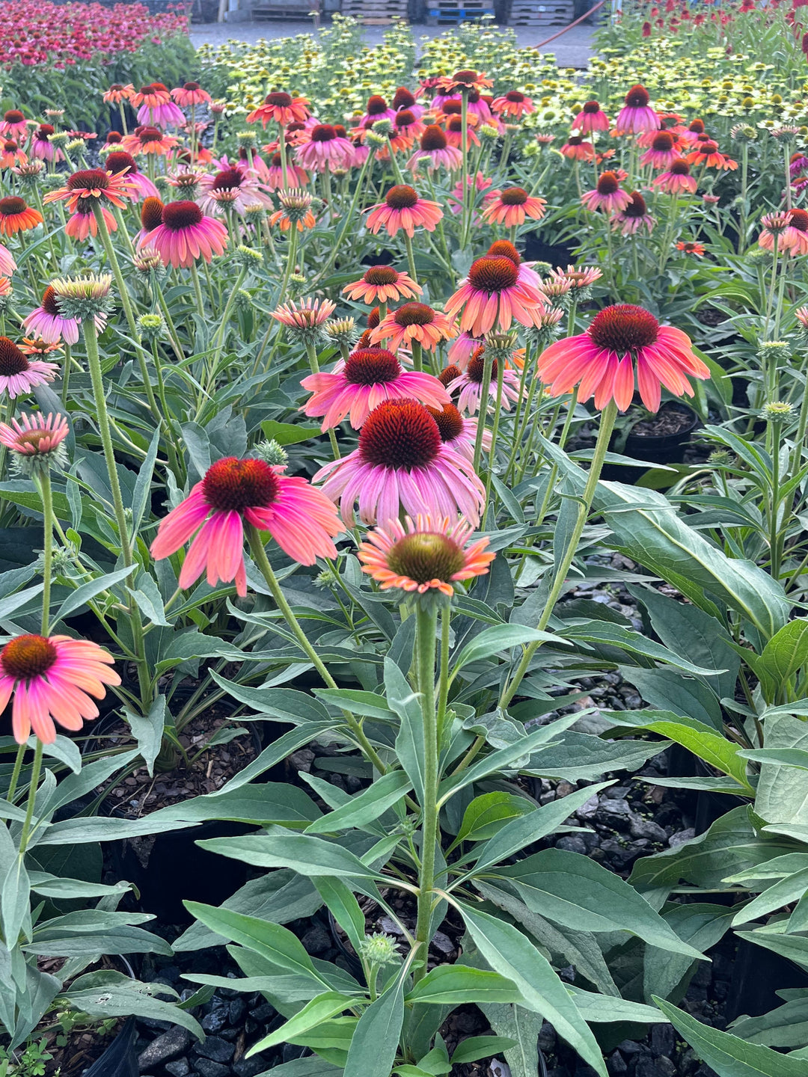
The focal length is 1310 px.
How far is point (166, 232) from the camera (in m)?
1.379
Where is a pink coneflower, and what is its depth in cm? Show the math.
Pixel: (244, 506)
Edges: (155, 538), (332, 504)
Span in pixels = sqrt((332 - 155)^2 + (538 - 504)^2) = 180 px
True span ≈ 10.4 cm
Distance = focal length * true span / span in pixels = 1310 * 10.4 / 180 = 75.7 cm
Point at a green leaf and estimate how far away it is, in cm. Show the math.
Pixel: (589, 898)
Edges: (501, 868), (702, 954)
Span in pixels = sqrt((702 - 501)^2 + (954 - 868)^2) = 219 px
True span ≈ 14.1 cm
Distance = focal length * true span / span in pixels = 1310 * 14.1 / 219 = 84.3 cm
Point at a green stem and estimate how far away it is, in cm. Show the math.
Pixel: (429, 780)
Edges: (423, 977), (432, 606)
Span in pixels = sqrt((432 - 423)^2 + (977 - 606)^2) = 371 px
True span ≈ 20.6 cm
Distance = focal length * true span / span in pixels = 1310 * 20.6 / 371 = 72.7 cm
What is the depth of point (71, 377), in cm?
144.8
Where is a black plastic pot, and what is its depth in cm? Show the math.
Pixel: (654, 447)
Edges: (610, 480), (697, 415)
Span in pixels = sqrt((697 - 610)^2 + (480 - 415)^2) = 109 px
True span ≈ 14.5 cm
Distance = focal length * true span / span in pixels = 1310 * 14.5 / 109 = 174.3 cm
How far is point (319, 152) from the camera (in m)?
1.849
